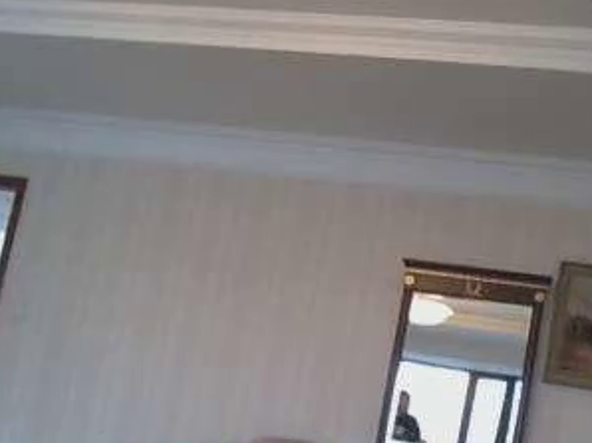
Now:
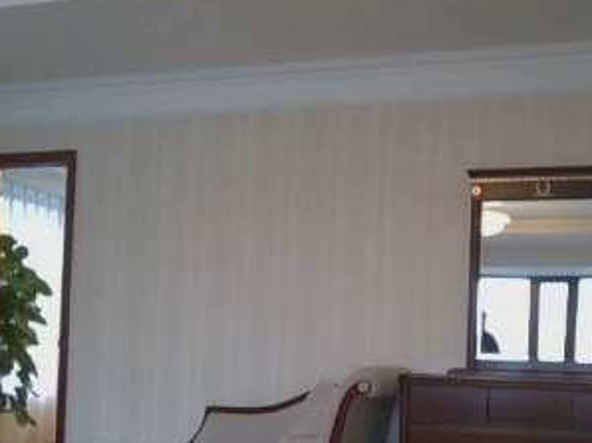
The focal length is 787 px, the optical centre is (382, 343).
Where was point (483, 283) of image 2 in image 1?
[403, 370]
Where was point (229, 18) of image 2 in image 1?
[193, 79]
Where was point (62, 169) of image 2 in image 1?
[10, 195]
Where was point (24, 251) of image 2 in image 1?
out of view
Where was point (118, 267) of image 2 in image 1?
[47, 299]
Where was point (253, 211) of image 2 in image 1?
[191, 266]
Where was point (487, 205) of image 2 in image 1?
[419, 296]
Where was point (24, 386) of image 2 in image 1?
out of view
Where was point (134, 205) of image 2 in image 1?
[74, 241]
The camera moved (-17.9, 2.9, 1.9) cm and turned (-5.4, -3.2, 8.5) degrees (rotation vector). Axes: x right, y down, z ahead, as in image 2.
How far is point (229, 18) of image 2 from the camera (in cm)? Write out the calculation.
Same point in image 1: (193, 79)
Lens distortion: small
Corrected for the turn = (193, 79) rotated by (5.4, 3.2, -8.5) degrees = (190, 27)
Shift in x = 190 - 229 = -39 px
Pixels from centre = 190 - 382 = -192 px
Depth = (focal length · move right - pixels from centre · move ahead) / shift = (787 · (-17.9) - (-192) · 1.9) / (-39) = (-14087.3 - (-364.8)) / (-39) = -13722.5 / (-39) = 351.9 cm
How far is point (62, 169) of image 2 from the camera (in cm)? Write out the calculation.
Same point in image 1: (10, 195)
Lens distortion: small
Corrected for the turn = (10, 195) rotated by (5.4, 3.2, -8.5) degrees = (33, 175)
Shift in x = 33 - 62 = -29 px
Pixels from centre = 33 - 382 = -349 px
Depth = (focal length · move right - pixels from centre · move ahead) / shift = (787 · (-17.9) - (-349) · 1.9) / (-29) = (-14087.3 - (-663.1)) / (-29) = -13424.2 / (-29) = 462.9 cm
